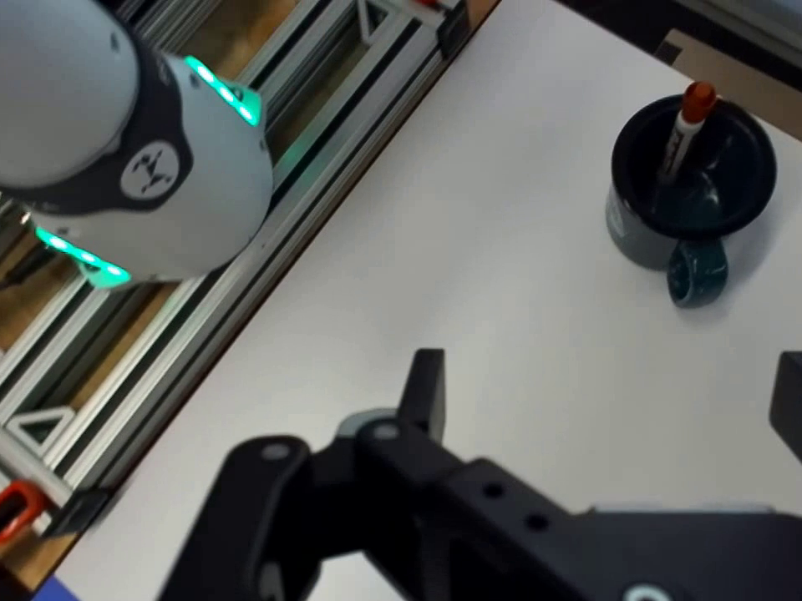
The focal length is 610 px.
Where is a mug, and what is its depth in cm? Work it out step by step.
Location: (679, 232)
Endpoints: (645, 266), (726, 101)
Size in pixels = sqrt((726 - 645)^2 + (266 - 101)^2) = 184 px
True size ≈ 12.5 cm
Depth = focal length * true size / size in pixels = 610 * 12.5 / 184 = 41.4 cm
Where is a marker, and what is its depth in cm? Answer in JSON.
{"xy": [698, 98], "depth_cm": 36.3}
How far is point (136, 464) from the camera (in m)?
0.48
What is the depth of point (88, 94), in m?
0.30
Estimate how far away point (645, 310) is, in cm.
47.1
